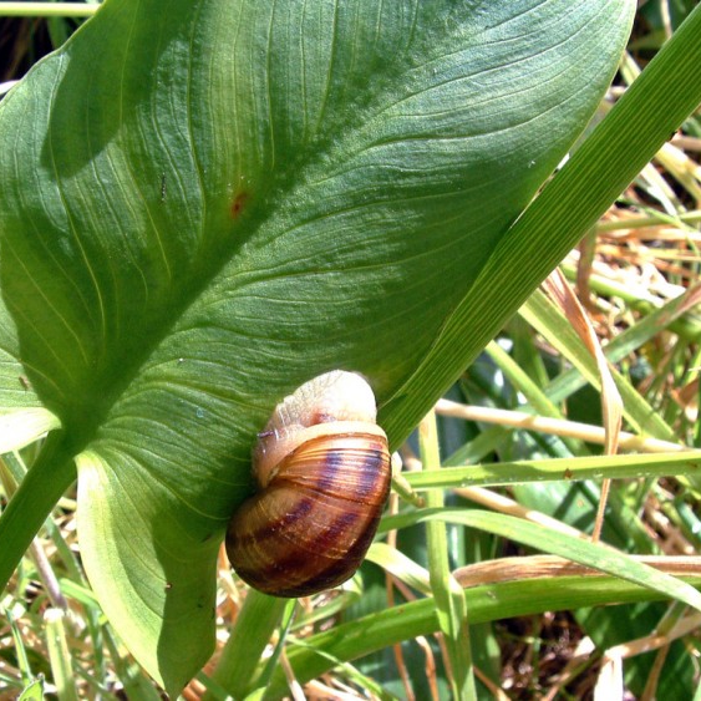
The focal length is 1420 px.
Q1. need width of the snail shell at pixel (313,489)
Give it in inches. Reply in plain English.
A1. The breadth of the snail shell at pixel (313,489) is about 1.0 inches.

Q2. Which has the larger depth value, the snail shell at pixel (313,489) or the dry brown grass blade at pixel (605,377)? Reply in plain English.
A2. When the snail shell at pixel (313,489) and the dry brown grass blade at pixel (605,377) are compared by camera distance, the farther is the dry brown grass blade.

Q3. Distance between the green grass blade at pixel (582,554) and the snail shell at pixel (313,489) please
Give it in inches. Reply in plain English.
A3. The actual distance between the green grass blade at pixel (582,554) and the snail shell at pixel (313,489) is close to 2.5 inches.

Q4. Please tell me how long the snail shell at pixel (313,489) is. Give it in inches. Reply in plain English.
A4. The longest side of the snail shell at pixel (313,489) is approximately 1.7 inches.

